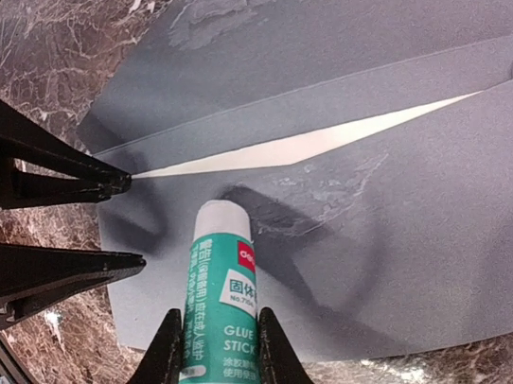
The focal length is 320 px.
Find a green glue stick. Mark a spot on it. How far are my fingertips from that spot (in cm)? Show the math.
Where the fingertips would meet: pixel (219, 321), depth ≈ 9.4 cm
Green glue stick: pixel (220, 329), depth ≈ 7.8 cm
Forward = object depth - fingertip depth = 7.8 - 9.4 = -1.6 cm
Right of the fingertips ≈ 0.0 cm
Down from the fingertips ≈ -0.6 cm
Total distance = √(forward² + right² + down²) = √((-1.6)² + 0.0² + (-0.6)²) = 1.7 cm
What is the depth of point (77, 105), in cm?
18.8
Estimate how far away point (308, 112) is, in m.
0.12
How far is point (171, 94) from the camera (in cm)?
15.0
